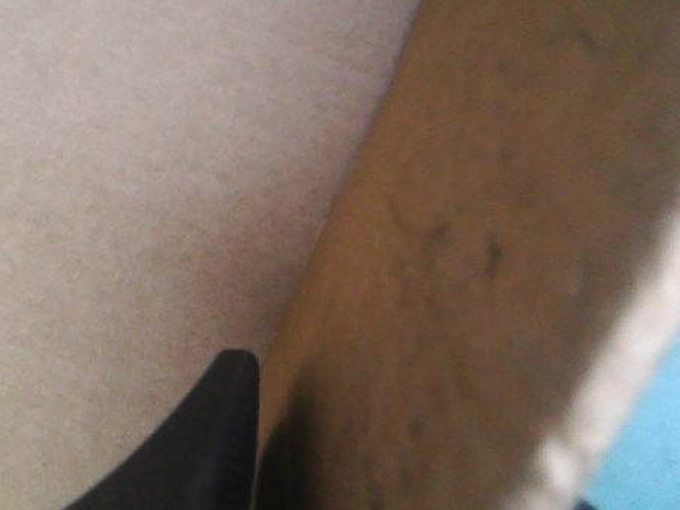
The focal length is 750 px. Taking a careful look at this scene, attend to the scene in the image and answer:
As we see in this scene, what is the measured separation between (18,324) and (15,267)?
1.2 cm

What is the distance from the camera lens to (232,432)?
9.5 cm

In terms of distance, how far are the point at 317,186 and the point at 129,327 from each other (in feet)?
0.158

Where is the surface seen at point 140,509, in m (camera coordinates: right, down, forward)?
(-0.020, 0.025, 0.076)

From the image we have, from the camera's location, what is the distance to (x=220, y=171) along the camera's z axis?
14.1 cm

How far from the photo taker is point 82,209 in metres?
0.145

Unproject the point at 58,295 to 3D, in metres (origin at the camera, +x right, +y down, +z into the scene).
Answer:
(-0.057, 0.008, 0.151)

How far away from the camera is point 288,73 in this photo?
13.5cm

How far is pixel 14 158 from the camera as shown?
0.143m

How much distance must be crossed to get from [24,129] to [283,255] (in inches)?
2.17

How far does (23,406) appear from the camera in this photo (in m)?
0.158

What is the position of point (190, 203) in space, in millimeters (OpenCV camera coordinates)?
(-29, -10, 143)

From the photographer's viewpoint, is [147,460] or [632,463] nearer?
[147,460]

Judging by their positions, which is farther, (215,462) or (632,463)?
(632,463)

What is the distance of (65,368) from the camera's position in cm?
15.5

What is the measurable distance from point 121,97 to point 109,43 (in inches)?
0.40

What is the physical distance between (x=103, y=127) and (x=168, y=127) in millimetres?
13

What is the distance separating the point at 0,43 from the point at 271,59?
5.1cm

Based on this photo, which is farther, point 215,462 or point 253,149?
point 253,149

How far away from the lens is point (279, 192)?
142mm

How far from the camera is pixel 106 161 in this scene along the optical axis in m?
0.142
